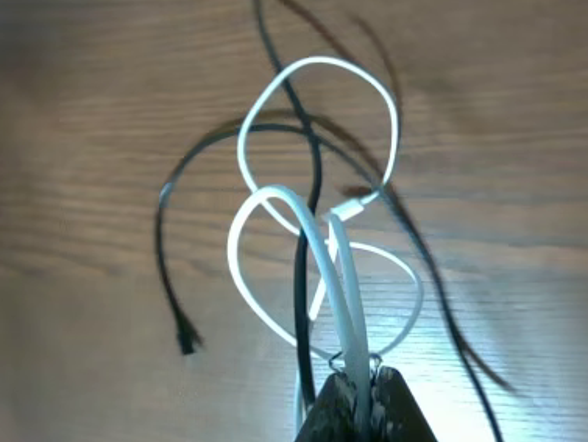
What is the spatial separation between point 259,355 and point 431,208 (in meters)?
0.17

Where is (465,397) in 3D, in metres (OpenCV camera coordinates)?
(0.112, 0.115, 0.316)

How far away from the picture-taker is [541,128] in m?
0.28

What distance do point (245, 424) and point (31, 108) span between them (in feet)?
0.97

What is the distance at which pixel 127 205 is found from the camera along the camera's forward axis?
399 millimetres

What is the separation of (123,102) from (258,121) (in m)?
0.11

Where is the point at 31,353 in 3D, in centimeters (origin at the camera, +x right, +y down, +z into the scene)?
(-22.4, 11.5, 46.1)

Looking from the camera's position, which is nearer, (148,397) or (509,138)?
(509,138)

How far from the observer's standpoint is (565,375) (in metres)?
0.29

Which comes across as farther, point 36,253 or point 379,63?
point 36,253

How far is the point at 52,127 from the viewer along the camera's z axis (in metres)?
0.42

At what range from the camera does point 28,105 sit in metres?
0.42

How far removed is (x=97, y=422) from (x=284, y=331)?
20.1 centimetres

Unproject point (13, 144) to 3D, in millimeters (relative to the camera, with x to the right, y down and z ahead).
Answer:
(-222, -61, 434)

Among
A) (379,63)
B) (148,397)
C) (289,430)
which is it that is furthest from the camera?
(148,397)

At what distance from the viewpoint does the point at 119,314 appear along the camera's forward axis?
1.370ft

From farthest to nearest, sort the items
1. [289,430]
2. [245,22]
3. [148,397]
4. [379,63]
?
[148,397] > [289,430] > [245,22] > [379,63]

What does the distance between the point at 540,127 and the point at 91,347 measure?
0.38 meters

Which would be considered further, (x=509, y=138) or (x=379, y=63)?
(x=379, y=63)

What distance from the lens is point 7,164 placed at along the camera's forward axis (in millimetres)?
440

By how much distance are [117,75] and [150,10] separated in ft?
0.17

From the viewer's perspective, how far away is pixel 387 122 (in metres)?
0.31

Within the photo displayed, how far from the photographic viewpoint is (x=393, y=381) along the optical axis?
0.09 metres
